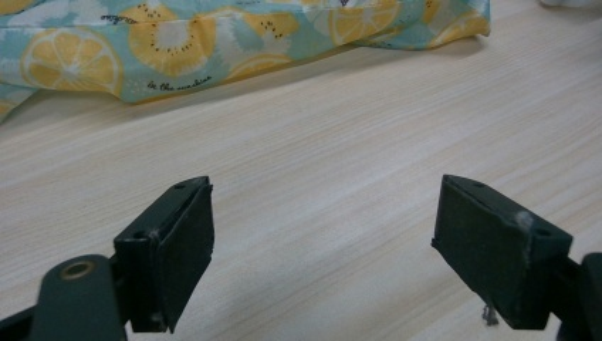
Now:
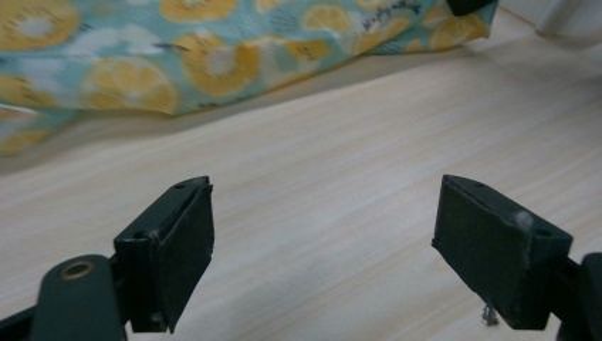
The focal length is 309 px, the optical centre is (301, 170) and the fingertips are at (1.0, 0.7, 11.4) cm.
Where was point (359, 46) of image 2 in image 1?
[337, 25]
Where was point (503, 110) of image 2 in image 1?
[505, 87]
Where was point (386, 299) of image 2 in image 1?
[382, 287]
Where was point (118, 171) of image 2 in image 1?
[96, 157]
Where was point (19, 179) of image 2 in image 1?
out of view
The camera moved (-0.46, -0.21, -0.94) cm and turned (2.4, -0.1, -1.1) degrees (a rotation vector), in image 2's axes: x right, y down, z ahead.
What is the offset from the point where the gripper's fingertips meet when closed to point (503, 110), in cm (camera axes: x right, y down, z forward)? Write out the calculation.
Match in image 1: (505, 87)
Lens distortion: small
Corrected for the turn = (505, 87) rotated by (-2.4, 0.1, 1.1) degrees = (505, 105)
Disparity in y = 105 - 110 = -5 px, too small to triangulate
Estimated depth ≈ 22.4 cm
Right of the camera ≈ 14.8 cm
Down from the camera ≈ -4.4 cm
Offset = (right, down, depth) - fingertips = (14.8, -4.4, 22.4) - (1.0, 0.7, 11.4) = (13.8, -5.1, 11.0) cm
Between the fingers? no
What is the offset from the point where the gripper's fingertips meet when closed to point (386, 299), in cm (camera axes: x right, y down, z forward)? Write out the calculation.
Match in image 1: (382, 287)
Lens distortion: small
Corrected for the turn = (382, 287) rotated by (-2.4, 0.1, 1.1) degrees = (382, 304)
Disparity in y = 304 - 299 = 5 px, too small to triangulate
Estimated depth ≈ 13.7 cm
Right of the camera = (x - centre x) · depth / focal length = (386 - 301) · 13.7 / 309 = 3.8 cm
Down from the camera = (y - centre y) · depth / focal length = (299 - 170) · 13.7 / 309 = 5.7 cm
Offset = (right, down, depth) - fingertips = (3.8, 5.7, 13.7) - (1.0, 0.7, 11.4) = (2.8, 5.0, 2.3) cm
Between the fingers? no
